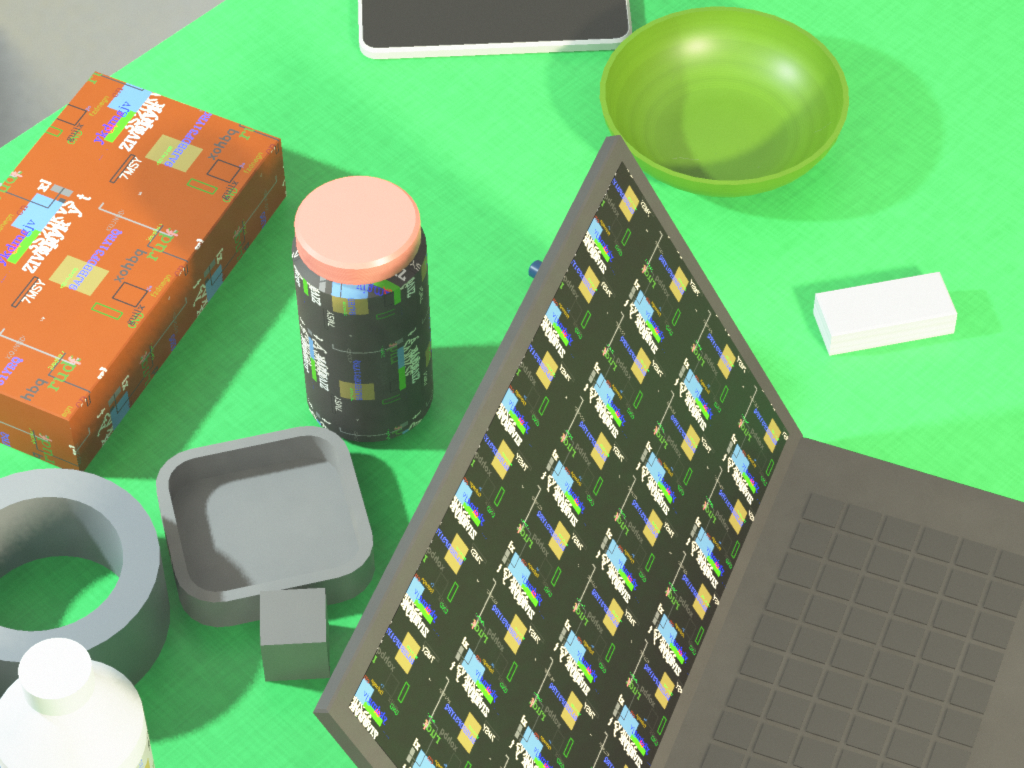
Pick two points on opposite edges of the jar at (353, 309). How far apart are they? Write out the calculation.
Real size ≈ 6.3 cm
Opposite edges: (298, 313), (429, 304)
Size in the image = √((429 − 298)² + (313 − 304)²) = 131 px
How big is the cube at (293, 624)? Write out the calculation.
Real size ≈ 4.2 cm
Opposite edges: (292, 590), (296, 679)
Size in the image = √((296 − 292)² + (679 − 590)²) = 89 px
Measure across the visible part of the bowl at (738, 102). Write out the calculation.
Real size ≈ 13.1 cm
Opposite edges: (601, 102), (848, 102)
Size in the image = 848 − 601 = 247 px
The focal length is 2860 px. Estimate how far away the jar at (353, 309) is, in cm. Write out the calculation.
Distance from the camera = focal length × real size / size in the image = 2860 × 6.3 / 131 = 137.5 cm
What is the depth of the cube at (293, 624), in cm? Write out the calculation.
Distance from the camera = focal length × real size / size in the image = 2860 × 4.2 / 89 = 135.0 cm
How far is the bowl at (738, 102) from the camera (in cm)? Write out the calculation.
Distance from the camera = focal length × real size / size in the image = 2860 × 13.1 / 247 = 151.7 cm
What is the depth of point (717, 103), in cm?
156.5
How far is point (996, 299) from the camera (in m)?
1.480
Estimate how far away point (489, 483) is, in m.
1.199
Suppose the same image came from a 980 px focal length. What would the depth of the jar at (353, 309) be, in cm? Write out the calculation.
Distance from the camera = focal length × real size / size in the image = 980 × 6.3 / 131 = 47.1 cm
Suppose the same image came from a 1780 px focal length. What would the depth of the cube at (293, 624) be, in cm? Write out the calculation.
Distance from the camera = focal length × real size / size in the image = 1780 × 4.2 / 89 = 84.0 cm
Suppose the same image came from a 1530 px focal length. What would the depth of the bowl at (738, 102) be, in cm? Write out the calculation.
Distance from the camera = focal length × real size / size in the image = 1530 × 13.1 / 247 = 81.1 cm
